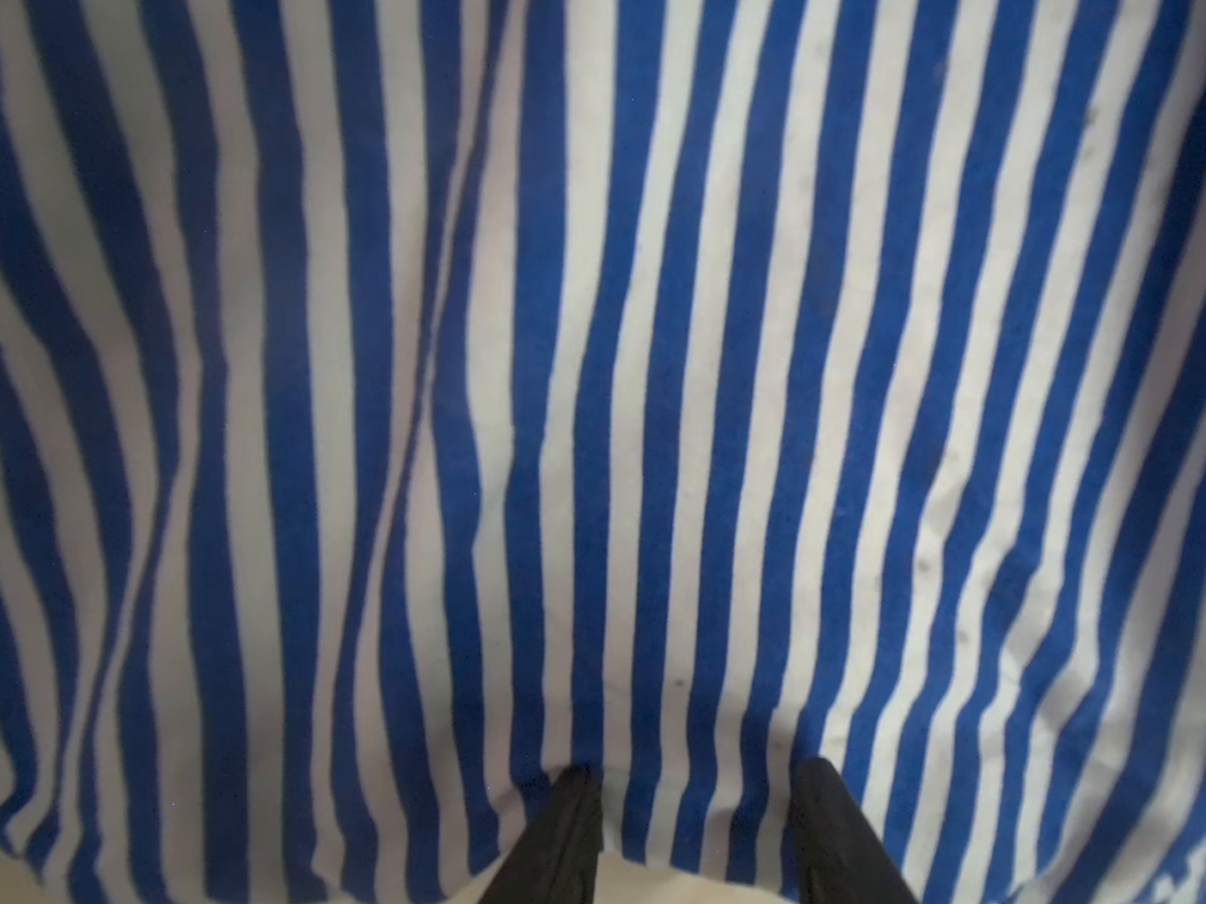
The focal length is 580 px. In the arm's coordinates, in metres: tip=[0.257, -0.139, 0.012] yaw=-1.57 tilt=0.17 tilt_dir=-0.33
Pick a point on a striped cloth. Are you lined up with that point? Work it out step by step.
Striped cloth: at (686, 384)
Spot straight below the gripper: (687, 803)
Gap right in the picture ≈ 0.001 m
Gap up in the picture ≈ 0.064 m
Picture right, in the arm's axes = (cos(yaw), sin(yaw)) = (cos(-1.57), sin(-1.57)) = (0.001, -1.000)
Picture up, in the arm's axes = (-sin(yaw), cos(yaw)) = (1.000, 0.001)
Move = gap right × picture right + gap up × picture up = 0.001 × (0.001, -1.000) + 0.064 × (1.000, 0.001) = (0.064, -0.001) m
Target = tip + move = (0.257, -0.139) + (0.064, -0.001) = (0.321, -0.140) m
Length of the move = √(0.064² + (-0.001)²) = 0.064 m
Lined up (within 0.02 m)? 0.064 ≥ 0.02, so no
